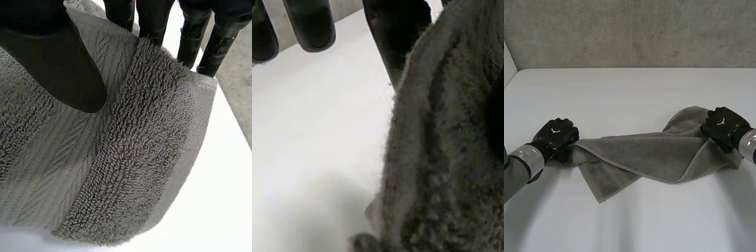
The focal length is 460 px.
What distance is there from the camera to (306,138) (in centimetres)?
35.1

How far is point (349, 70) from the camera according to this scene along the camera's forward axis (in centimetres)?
45.0

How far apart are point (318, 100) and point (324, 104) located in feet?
0.05

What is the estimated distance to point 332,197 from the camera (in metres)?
0.27

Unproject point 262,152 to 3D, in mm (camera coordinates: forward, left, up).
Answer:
(361, 85, -21)

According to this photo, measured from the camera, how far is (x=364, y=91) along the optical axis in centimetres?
38.6

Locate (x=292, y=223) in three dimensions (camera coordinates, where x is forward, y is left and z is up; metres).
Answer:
(0.261, 0.047, -0.055)

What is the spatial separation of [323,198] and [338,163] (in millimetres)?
35

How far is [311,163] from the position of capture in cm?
31.2

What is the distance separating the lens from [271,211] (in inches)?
11.06

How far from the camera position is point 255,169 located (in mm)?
340

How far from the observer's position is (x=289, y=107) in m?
0.42

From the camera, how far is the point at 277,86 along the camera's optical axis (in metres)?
0.50

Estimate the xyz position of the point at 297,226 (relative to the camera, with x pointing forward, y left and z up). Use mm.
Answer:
(256, 43, -56)
